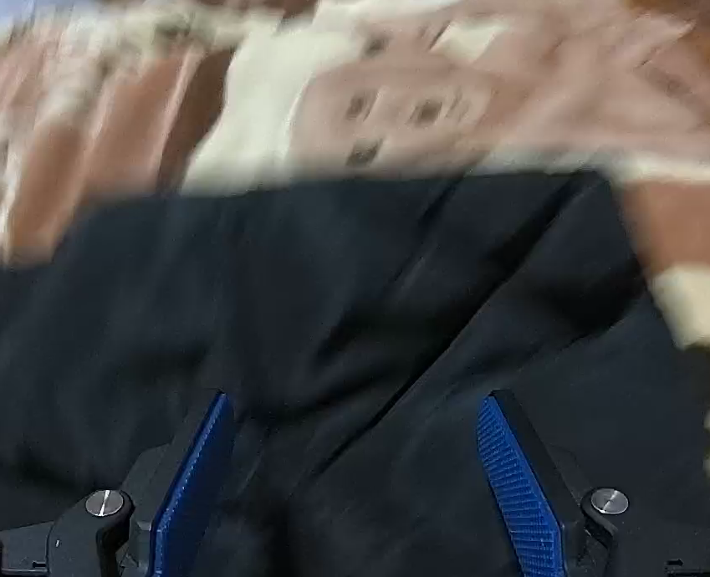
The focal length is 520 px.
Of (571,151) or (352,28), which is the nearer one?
(571,151)

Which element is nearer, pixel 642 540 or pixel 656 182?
pixel 642 540

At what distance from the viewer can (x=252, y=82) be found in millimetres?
607

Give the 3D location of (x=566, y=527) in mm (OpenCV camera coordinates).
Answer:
(33, 38, 70)

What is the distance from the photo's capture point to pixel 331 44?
60.0 centimetres

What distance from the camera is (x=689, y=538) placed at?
6.5cm

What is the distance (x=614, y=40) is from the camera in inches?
21.19

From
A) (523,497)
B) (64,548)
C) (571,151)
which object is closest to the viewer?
(64,548)

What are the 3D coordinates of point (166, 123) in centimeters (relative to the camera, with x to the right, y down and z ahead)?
(-24.1, -20.9, 60.1)

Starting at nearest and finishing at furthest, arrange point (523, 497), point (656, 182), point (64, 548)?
point (64, 548) < point (523, 497) < point (656, 182)

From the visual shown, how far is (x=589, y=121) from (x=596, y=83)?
8.6 cm

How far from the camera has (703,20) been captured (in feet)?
1.588

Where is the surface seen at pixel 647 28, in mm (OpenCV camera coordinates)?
(385, -338, 531)

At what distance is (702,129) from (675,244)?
0.171 metres

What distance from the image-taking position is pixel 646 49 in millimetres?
501

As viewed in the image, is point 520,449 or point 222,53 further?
point 222,53

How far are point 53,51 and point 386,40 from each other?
0.518 metres

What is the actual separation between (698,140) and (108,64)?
0.760m

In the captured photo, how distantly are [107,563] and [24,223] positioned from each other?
0.624 meters

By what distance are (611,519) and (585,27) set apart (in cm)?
68.4

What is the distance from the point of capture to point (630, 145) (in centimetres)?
39.8

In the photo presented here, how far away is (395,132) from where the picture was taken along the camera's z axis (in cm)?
51.4

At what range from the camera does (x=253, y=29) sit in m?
0.843
